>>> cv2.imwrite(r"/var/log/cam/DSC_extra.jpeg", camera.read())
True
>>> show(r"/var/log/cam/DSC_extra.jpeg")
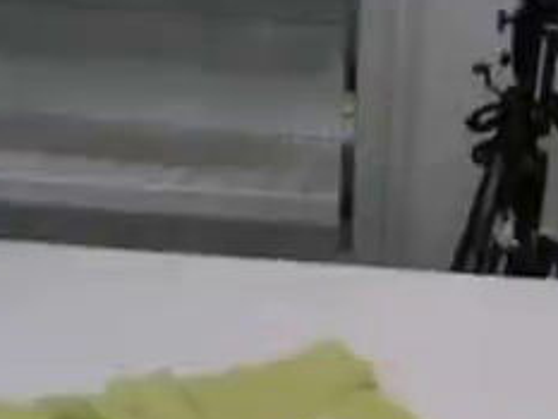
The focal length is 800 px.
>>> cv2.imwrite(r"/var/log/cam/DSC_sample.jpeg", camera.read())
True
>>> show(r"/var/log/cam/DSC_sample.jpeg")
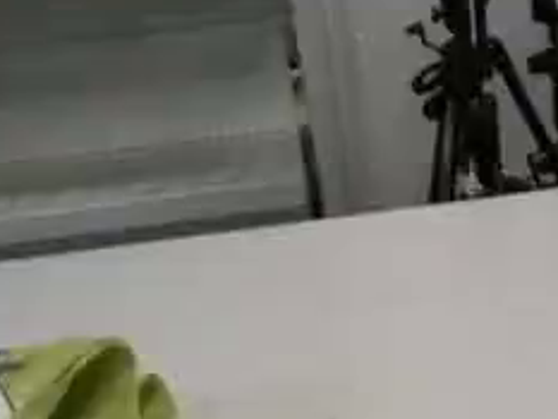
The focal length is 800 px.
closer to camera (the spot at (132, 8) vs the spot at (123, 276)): The spot at (123, 276)
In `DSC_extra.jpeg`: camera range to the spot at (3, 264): 0.71 meters
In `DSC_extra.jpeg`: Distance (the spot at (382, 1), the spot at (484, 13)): 0.23 meters
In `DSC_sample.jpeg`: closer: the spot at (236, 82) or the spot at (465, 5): The spot at (465, 5)
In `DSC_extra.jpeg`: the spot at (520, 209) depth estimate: 1.08 meters
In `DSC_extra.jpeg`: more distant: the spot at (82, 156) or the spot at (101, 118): The spot at (101, 118)
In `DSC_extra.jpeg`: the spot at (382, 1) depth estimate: 1.46 meters
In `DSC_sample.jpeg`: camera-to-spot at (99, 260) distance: 0.73 meters
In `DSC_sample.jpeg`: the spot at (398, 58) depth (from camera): 1.63 meters
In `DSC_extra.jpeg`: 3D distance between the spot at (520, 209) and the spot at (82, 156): 0.68 meters
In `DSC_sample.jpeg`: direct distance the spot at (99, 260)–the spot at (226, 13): 0.86 meters
